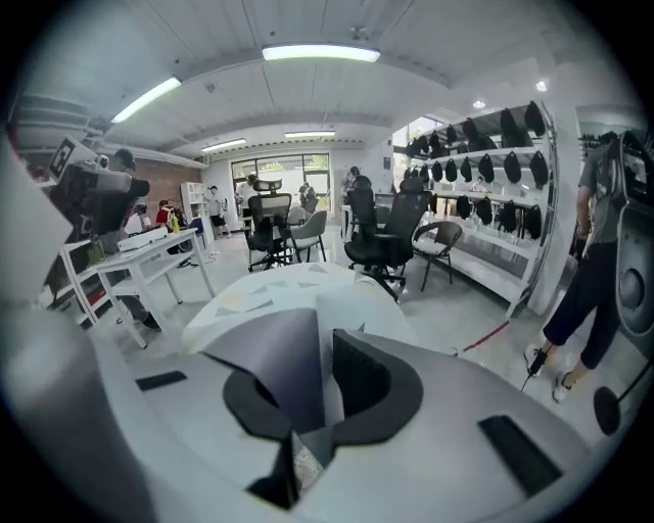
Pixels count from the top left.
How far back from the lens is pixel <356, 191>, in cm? Its depth is about 160.4 cm.
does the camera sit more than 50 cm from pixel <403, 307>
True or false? true
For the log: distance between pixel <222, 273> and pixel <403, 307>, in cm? approx 247.6 cm
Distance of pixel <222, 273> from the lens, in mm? I'd say 2136 mm.
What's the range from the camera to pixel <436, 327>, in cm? That's 97.8 cm.
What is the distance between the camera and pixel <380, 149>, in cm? 435.8 cm, roughly.
